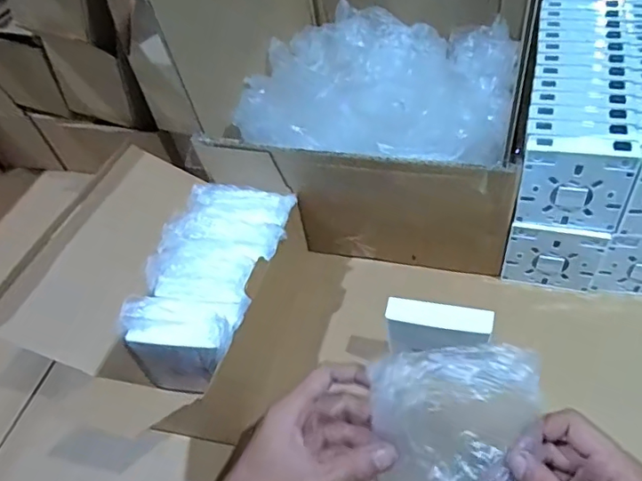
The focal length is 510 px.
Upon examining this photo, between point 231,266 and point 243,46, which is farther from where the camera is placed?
point 243,46

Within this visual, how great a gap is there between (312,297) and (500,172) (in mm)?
258

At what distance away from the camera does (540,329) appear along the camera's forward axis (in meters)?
0.472

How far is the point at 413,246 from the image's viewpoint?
53.0 centimetres

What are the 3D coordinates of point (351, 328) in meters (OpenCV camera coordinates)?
(0.031, 0.088, 0.510)

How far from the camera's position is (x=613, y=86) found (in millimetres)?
427

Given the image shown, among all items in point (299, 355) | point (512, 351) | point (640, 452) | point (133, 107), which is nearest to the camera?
point (512, 351)

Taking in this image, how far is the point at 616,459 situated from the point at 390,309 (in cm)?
18.6

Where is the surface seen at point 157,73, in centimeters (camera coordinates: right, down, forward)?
(-17.1, -17.7, 55.0)

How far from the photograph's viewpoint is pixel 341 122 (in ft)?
1.668

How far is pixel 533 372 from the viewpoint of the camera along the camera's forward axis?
1.096 feet

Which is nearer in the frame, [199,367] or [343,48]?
[199,367]

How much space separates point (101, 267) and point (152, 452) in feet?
0.656

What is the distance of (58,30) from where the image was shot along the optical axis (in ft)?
1.826

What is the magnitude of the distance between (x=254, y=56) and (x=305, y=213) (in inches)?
7.90

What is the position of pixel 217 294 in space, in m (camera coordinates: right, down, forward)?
(-0.085, 0.045, 0.437)

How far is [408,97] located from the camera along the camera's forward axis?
0.551 metres

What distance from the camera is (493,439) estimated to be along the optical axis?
34.7 centimetres

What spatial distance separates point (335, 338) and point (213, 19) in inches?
13.18

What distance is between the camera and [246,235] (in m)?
0.478

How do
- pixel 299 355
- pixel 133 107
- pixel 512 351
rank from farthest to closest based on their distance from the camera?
pixel 133 107 > pixel 299 355 > pixel 512 351

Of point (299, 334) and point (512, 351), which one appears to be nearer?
point (512, 351)

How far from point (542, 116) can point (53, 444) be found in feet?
1.685
